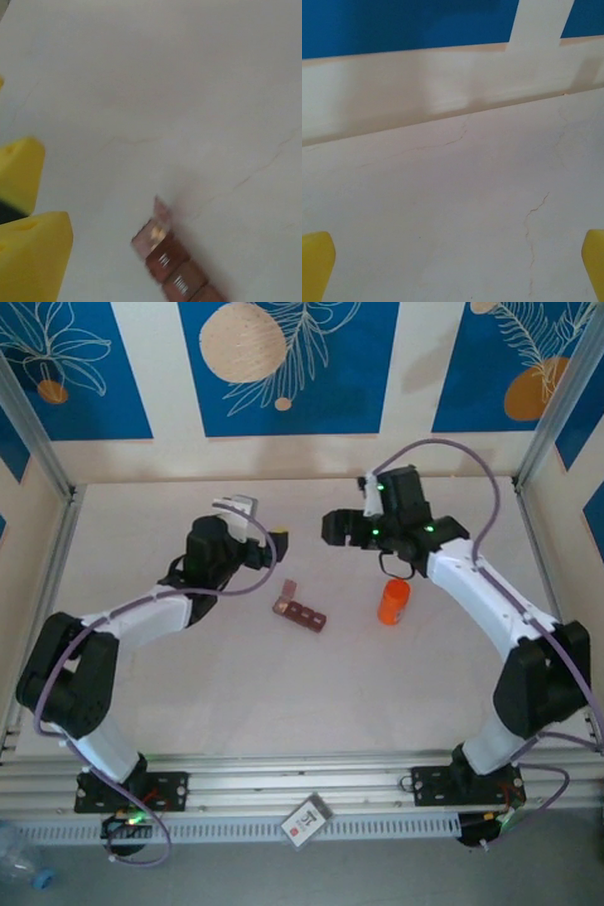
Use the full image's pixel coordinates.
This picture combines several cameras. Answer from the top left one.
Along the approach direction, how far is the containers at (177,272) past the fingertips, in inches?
5in ahead.
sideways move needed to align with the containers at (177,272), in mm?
Looks like 12mm to the left.
